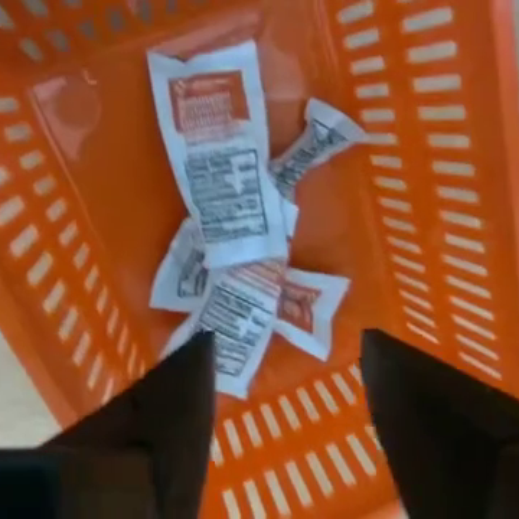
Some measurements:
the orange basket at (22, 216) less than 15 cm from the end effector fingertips yes
